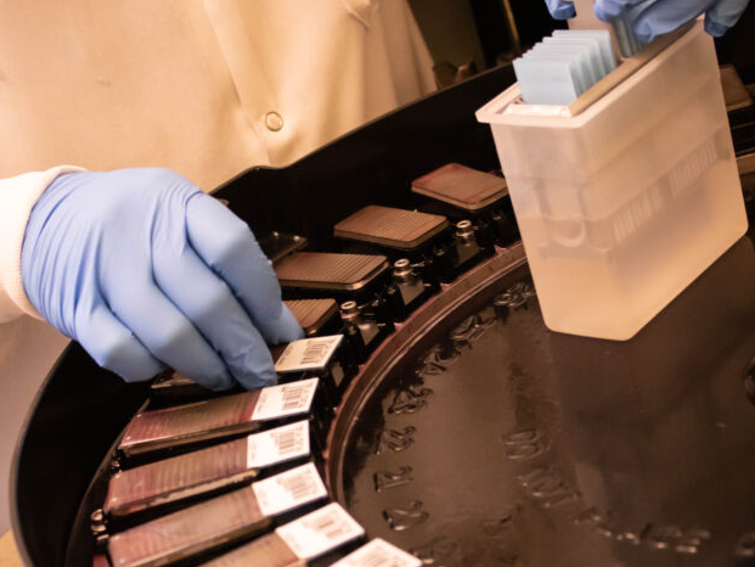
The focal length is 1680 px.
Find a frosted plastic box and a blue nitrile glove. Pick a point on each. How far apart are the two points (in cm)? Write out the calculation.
Frosted plastic box: at (624, 187), depth: about 55.3 cm
Blue nitrile glove: at (153, 278), depth: about 58.7 cm
Gap across the image: about 16.2 cm
Depth gap = 58.7 - 55.3 = 3.4 cm
Distance = sqrt(gap across the image^2 + depth gap^2) = sqrt(16.2^2 + 3.4^2) = 16.6 cm
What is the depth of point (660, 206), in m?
0.569
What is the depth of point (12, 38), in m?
0.688
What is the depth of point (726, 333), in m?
0.556
